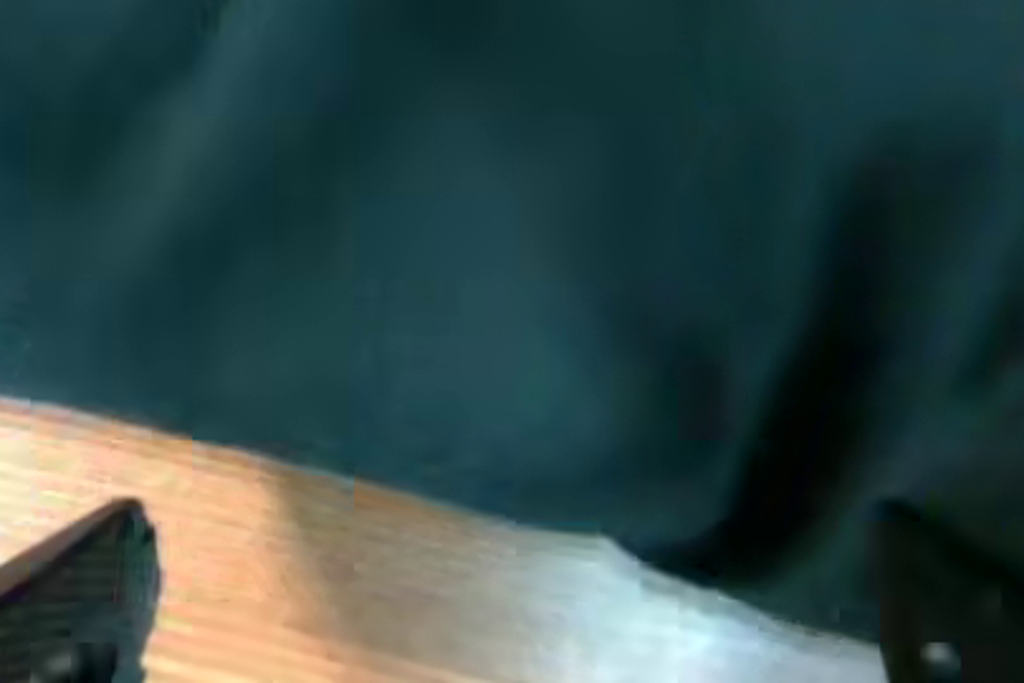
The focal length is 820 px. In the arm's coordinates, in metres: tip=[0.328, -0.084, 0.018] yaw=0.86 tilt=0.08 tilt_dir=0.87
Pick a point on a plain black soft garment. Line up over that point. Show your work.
Plain black soft garment: pixel (643, 168)
Going straight down, the gripper lands at: (494, 381)
Gap right in the picture ≈ 0.022 m
Gap up in the picture ≈ 0.031 m
Picture right, in the arm's axes = (cos(yaw), sin(yaw)) = (cos(0.86), sin(0.86)) = (0.652, 0.758)
Picture up, in the arm's axes = (-sin(yaw), cos(yaw)) = (-0.758, 0.652)
Move = gap right × picture right + gap up × picture up = 0.022 × (0.652, 0.758) + 0.031 × (-0.758, 0.652) = (-0.009, 0.037) m
Goal = tip + move = (0.328, -0.084) + (-0.009, 0.037) = (0.319, -0.047) m
Length of the move = √((-0.009)² + 0.037²) = 0.038 m
Lined up before moving (within 0.02 m)? 0.038 ≥ 0.02, so no
